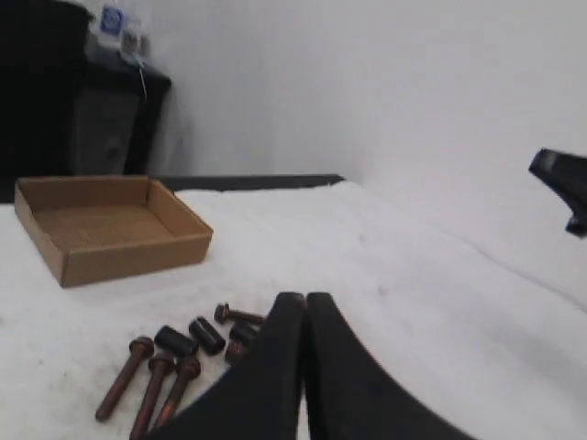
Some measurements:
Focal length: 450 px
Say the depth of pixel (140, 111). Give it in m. The camera is 1.364 meters from pixel (140, 111).
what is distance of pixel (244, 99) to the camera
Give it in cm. That's 109.2 centimeters.
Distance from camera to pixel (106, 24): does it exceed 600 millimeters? yep
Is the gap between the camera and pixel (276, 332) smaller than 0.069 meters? nope
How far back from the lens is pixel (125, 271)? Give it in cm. The depth is 44.6 centimeters.
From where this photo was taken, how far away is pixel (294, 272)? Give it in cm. I'd say 56.8 centimeters.
